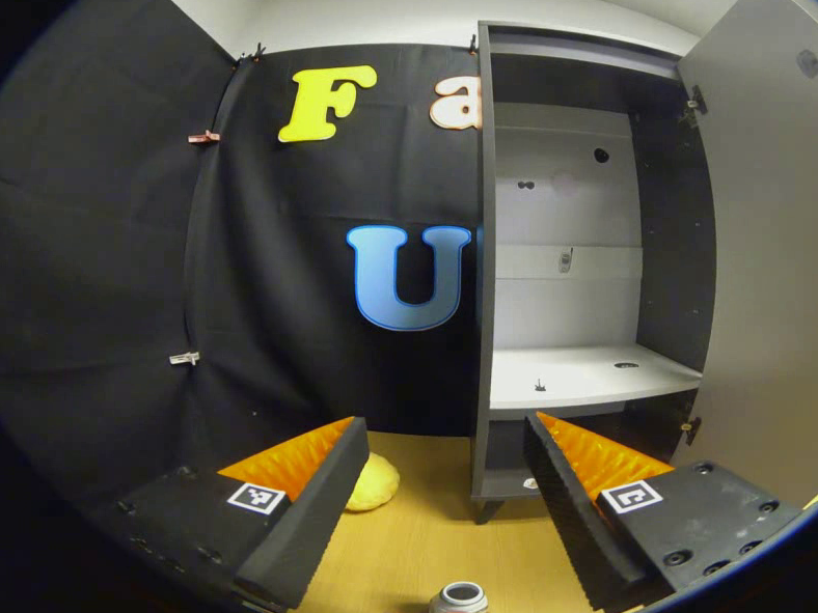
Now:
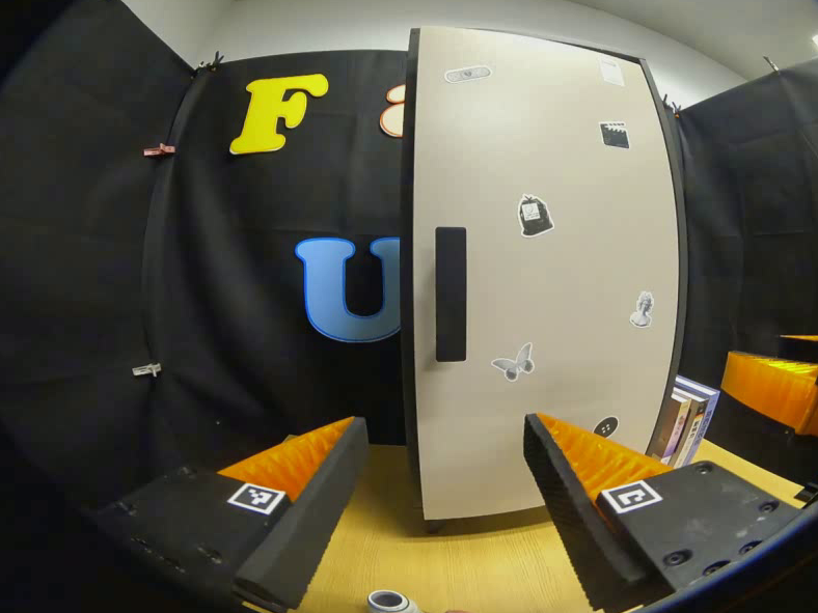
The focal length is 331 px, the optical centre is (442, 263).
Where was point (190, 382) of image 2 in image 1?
[229, 371]
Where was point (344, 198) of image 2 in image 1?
[395, 187]
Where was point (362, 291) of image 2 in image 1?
[414, 280]
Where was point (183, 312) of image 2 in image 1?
[225, 300]
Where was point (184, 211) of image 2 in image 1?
[229, 198]
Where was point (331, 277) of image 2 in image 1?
[383, 265]
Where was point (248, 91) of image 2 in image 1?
[295, 81]
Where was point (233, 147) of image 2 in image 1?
[281, 135]
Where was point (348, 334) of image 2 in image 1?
[397, 322]
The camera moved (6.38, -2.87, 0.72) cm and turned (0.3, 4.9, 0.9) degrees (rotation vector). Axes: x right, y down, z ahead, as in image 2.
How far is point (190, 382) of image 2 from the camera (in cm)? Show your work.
Match in image 1: (229, 371)
Lens distortion: too large to triangulate
Estimated depth ≈ 73.2 cm
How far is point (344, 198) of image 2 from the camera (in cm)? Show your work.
Match in image 1: (395, 187)
Lens distortion: too large to triangulate
Estimated depth ≈ 84.3 cm
